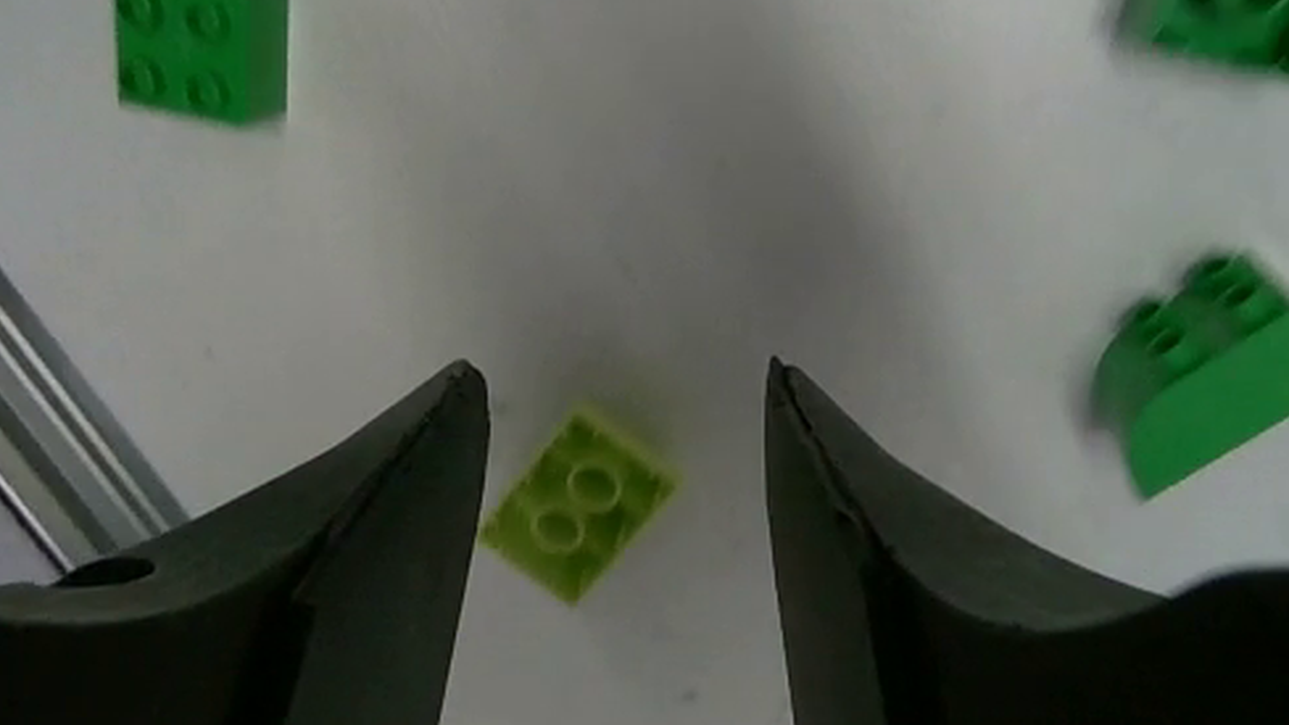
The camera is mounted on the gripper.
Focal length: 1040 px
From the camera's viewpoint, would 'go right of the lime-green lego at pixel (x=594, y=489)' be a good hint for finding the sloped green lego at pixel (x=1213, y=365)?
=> yes
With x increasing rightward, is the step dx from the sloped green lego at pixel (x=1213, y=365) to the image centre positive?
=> no
